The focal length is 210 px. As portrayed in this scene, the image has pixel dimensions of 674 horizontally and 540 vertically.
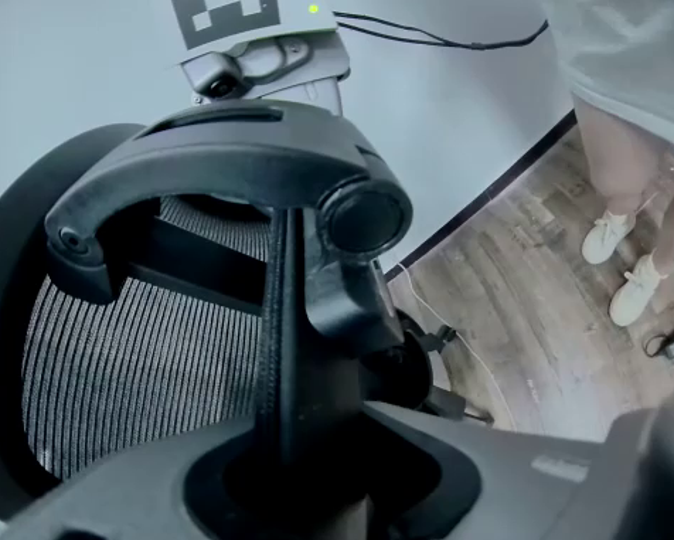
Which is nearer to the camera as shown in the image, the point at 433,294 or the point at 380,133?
the point at 380,133

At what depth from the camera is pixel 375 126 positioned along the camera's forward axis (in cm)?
72.6

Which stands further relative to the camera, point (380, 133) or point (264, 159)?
point (380, 133)

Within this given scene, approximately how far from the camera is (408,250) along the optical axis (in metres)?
1.166

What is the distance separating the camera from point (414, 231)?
1.082m

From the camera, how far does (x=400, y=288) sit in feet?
4.186

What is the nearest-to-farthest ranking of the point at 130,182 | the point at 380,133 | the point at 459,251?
the point at 130,182 < the point at 380,133 < the point at 459,251

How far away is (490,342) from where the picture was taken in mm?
777

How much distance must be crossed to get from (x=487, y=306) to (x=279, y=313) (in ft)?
3.394

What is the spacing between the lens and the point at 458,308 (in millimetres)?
953

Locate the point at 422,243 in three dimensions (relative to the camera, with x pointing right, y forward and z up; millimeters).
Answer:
(462, 1141, 152)

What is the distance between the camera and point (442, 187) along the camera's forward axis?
92.5cm

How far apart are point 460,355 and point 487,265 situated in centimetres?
42.4

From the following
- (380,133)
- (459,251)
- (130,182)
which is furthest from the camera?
(459,251)

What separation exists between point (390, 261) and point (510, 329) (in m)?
0.689

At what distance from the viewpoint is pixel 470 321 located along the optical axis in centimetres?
88.3

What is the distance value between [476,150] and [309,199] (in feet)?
3.569

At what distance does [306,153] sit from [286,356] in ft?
0.228

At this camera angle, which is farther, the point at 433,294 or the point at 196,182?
the point at 433,294

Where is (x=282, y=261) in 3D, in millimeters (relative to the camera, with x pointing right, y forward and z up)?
(-24, 95, 4)

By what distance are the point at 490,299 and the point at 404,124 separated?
79.1cm

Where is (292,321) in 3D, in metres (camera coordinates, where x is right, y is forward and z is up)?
(-0.018, 0.081, -0.020)

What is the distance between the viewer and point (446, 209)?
100.8 centimetres
